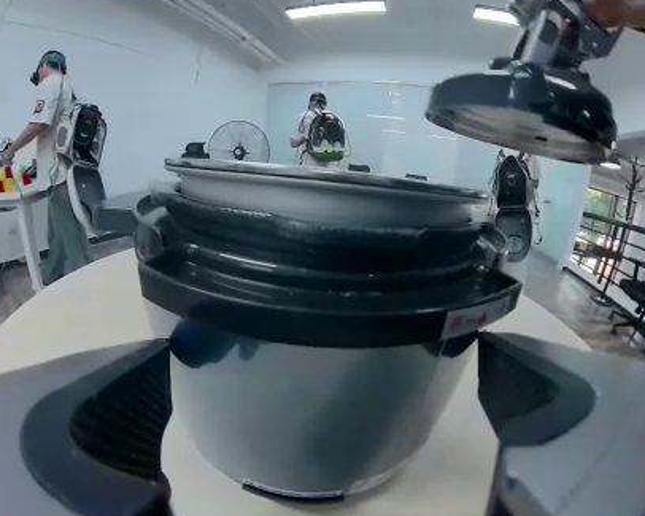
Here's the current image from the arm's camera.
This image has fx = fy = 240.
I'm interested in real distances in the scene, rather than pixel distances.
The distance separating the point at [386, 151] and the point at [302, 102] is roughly 1.8 meters.
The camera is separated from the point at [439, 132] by 3.1 meters.
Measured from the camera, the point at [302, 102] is 3.7 meters away.
